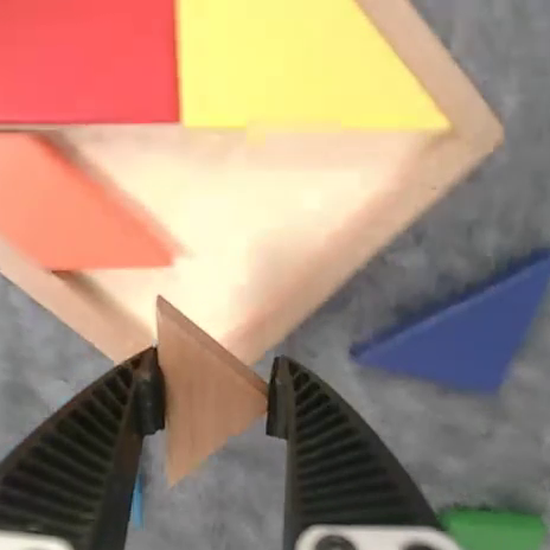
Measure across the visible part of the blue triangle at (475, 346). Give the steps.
Physical span ≈ 3.5 cm
Endpoints: (449, 294), (497, 388)
Apparent span = sqrt((497 - 449)^2 + (388 - 294)^2) = 106 px
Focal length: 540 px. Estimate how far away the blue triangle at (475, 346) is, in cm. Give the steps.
Distance from the camera = focal length * physical span / apparent span = 540 * 3.5 / 106 = 17.8 cm
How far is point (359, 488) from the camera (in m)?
0.09
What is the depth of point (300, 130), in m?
0.15
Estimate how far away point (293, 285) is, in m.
0.17
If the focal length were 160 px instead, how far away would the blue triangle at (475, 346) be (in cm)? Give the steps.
Distance from the camera = focal length * physical span / apparent span = 160 * 3.5 / 106 = 5.3 cm
